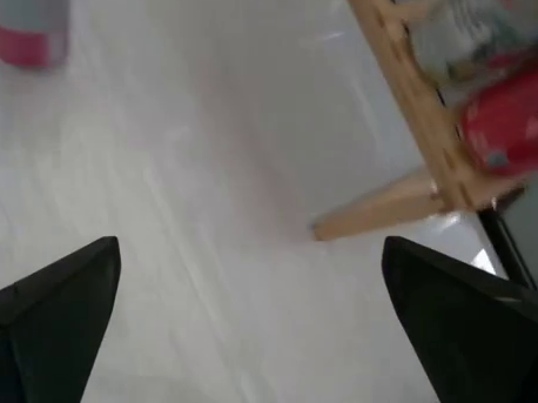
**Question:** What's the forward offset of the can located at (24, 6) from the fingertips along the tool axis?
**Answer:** 19.2 cm or so.

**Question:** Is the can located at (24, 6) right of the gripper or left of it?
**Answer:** Left, as far as I can tell.

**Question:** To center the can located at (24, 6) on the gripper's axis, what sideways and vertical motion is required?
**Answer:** Move the gripper 14.5 cm left and 8.4 cm up.

